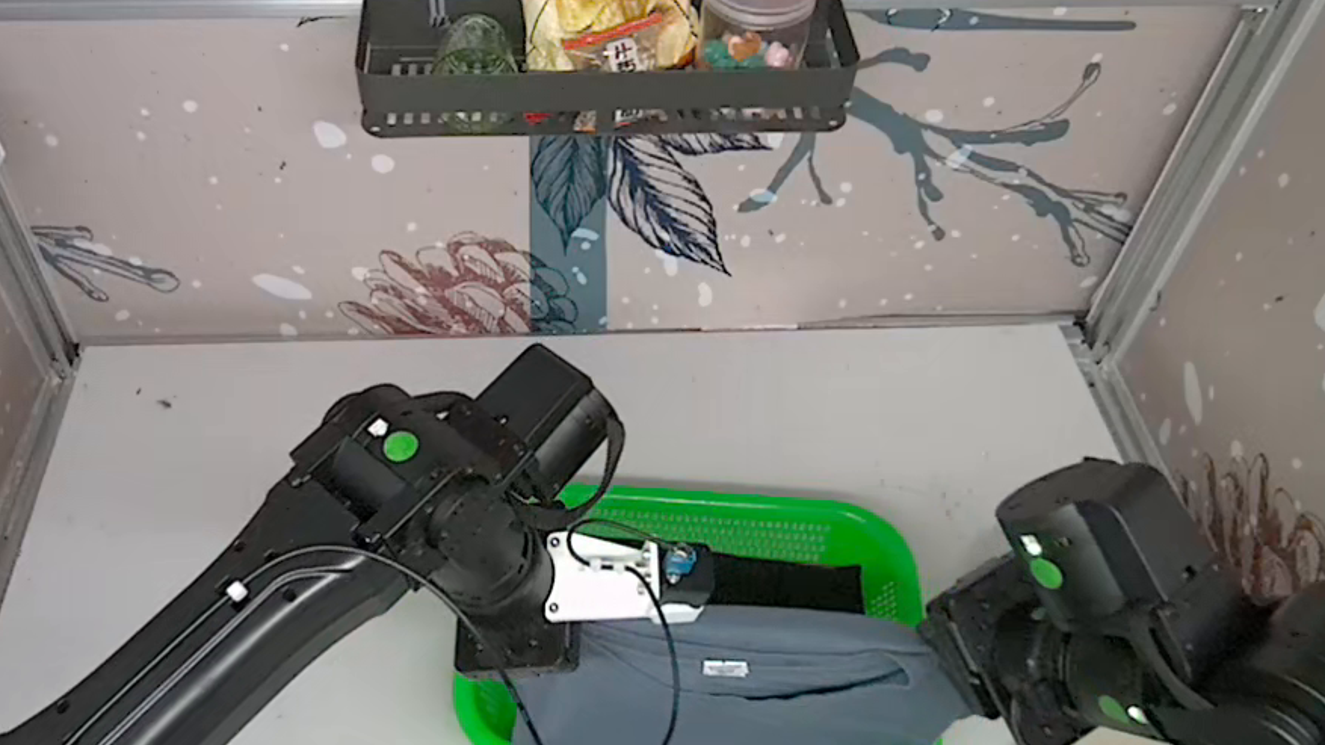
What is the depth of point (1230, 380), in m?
1.092
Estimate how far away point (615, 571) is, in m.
0.599
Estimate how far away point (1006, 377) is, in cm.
121.1
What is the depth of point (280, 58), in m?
1.028
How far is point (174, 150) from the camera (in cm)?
110.1
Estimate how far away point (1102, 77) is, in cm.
106.6
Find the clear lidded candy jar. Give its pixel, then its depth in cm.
(757, 0), 83.3 cm
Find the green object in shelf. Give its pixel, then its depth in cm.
(472, 52), 95.5 cm
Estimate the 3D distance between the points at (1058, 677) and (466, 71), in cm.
66.9
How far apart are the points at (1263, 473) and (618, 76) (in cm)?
71.2
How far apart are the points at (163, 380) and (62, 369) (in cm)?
14.0
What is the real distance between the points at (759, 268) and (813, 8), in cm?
42.1
